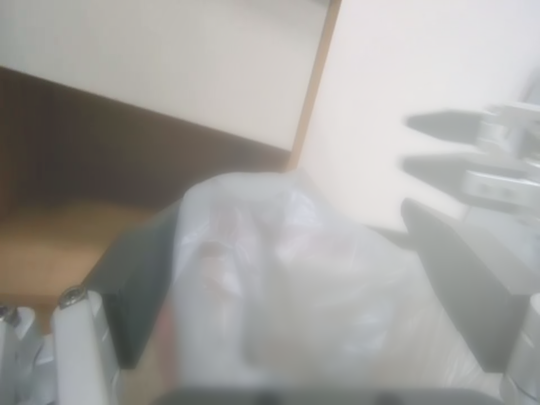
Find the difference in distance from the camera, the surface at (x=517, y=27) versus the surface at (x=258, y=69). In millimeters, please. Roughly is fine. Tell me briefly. 457 millimetres behind.
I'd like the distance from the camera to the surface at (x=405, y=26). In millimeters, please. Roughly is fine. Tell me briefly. Depth: 677 millimetres.
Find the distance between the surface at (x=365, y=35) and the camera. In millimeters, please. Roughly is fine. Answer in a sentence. It's roughly 660 millimetres from the lens.
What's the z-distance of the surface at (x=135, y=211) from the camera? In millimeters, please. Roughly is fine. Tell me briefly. Roughly 519 millimetres from the viewpoint.
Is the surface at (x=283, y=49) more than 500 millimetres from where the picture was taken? Nope.
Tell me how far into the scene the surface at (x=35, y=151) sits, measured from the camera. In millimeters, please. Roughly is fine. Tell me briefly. About 460 millimetres.
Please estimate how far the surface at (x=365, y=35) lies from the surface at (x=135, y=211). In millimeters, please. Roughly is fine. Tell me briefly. 597 millimetres or so.
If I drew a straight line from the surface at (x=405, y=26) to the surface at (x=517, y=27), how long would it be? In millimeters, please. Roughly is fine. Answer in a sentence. My estimate is 368 millimetres.
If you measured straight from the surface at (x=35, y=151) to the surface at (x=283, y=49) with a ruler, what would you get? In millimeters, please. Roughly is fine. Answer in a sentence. That's roughly 447 millimetres.
